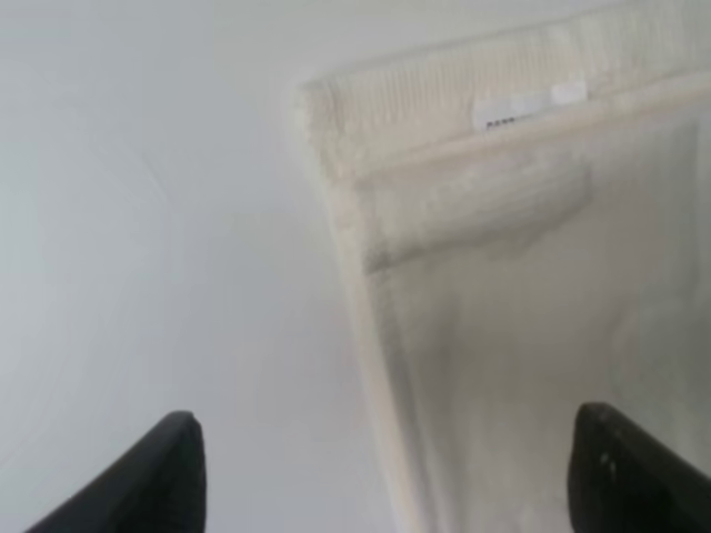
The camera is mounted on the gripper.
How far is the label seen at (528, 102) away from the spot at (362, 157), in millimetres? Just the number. 44
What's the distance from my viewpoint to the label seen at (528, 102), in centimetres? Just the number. 16.8
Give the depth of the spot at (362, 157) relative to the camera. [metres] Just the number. 0.165
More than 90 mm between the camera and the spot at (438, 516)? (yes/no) yes
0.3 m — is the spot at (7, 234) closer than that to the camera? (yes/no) yes
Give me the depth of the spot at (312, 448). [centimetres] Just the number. 17.4
